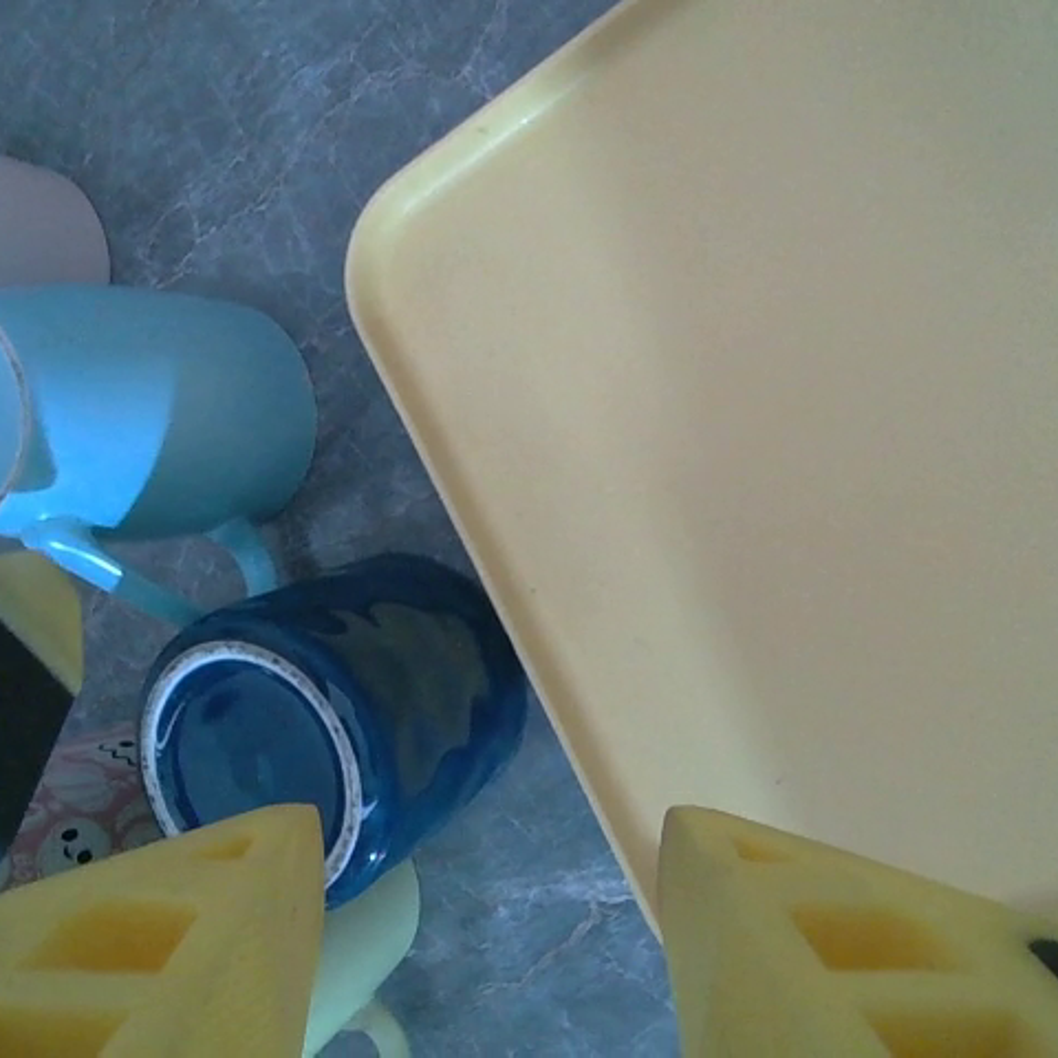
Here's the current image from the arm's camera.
Tip to tip, the dark blue glazed mug located at (358,693) measures about 11.2 cm.
The real-world width of the dark blue glazed mug located at (358,693) is close to 7.7 cm.
The distance from the camera to the light blue mug located at (65,419) comes out to 21.7 cm.
From where the picture was taken, the dark blue glazed mug located at (358,693) is about 20.9 cm away.
